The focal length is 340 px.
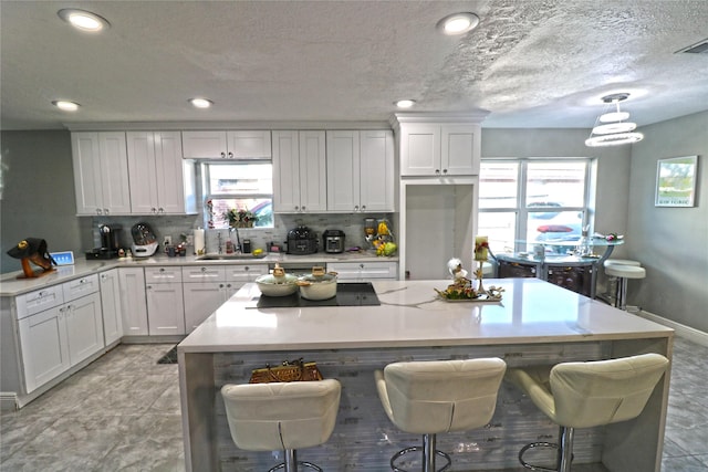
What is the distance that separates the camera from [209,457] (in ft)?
5.46

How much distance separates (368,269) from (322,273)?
1.56m

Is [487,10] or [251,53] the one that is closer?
[487,10]

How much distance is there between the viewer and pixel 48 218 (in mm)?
3934

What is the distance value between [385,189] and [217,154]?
1.93m

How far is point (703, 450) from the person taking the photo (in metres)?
2.04

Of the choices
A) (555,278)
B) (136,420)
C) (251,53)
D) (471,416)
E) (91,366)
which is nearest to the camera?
(471,416)

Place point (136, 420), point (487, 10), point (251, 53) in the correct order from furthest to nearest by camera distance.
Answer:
point (136, 420) > point (251, 53) > point (487, 10)

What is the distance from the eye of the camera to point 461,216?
3.80 metres

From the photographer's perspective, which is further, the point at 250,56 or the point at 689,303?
the point at 689,303

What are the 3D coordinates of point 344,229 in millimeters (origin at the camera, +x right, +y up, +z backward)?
(-117, 83, -4180)

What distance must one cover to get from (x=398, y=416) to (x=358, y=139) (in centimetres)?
304

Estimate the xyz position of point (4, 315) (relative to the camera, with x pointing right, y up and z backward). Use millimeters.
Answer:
(-2523, -576, -2422)

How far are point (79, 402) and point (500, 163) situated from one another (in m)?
5.05

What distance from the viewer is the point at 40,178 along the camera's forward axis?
12.7 feet

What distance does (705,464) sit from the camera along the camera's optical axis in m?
1.93

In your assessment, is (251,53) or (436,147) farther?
(436,147)

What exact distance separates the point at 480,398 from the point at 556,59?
6.94ft

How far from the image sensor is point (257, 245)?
13.7 feet

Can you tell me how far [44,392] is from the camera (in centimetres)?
272

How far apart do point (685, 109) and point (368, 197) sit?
132 inches

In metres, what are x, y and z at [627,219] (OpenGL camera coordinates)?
(3.63, 0.22, -4.44)

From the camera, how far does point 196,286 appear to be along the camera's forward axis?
3594 millimetres
